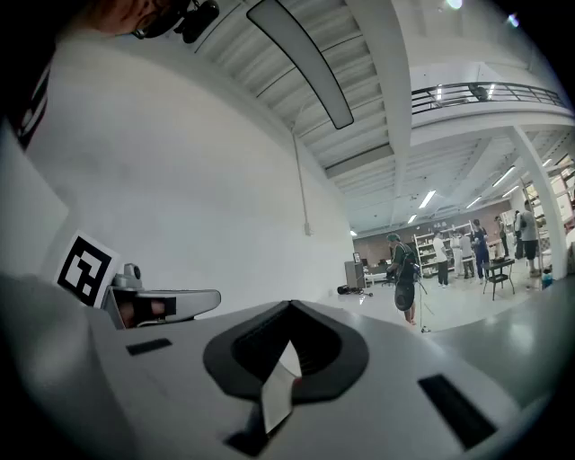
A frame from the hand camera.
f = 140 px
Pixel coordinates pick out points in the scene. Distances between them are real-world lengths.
Can you estimate how far the spot at pixel (341, 179) is from the spot at pixel (341, 209)?
0.61 meters
Where along the depth axis is the spot at pixel (391, 173), counting from the camera?
2.24 meters
Between the spot at pixel (341, 179) and the spot at pixel (336, 229), which is nearer the lens?
The spot at pixel (336, 229)
Of the spot at pixel (341, 209) and the spot at pixel (280, 296), which is a longer way from the camera?
The spot at pixel (341, 209)
